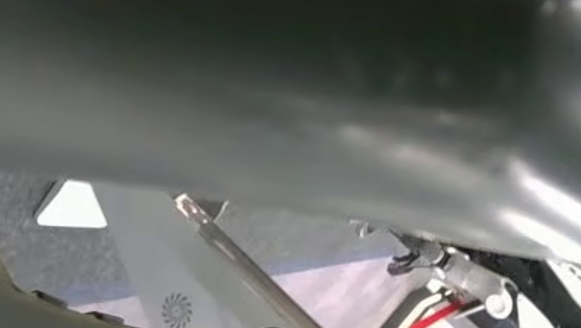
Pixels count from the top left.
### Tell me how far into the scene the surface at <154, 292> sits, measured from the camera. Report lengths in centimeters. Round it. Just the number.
152

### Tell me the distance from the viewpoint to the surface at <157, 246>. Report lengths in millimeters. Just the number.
1544

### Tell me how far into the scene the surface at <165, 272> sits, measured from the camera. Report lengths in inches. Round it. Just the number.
60

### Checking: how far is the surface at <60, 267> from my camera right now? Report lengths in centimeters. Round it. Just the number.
187

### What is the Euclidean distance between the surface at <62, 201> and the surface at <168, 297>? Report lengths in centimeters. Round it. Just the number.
43

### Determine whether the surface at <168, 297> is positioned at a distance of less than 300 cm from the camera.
yep

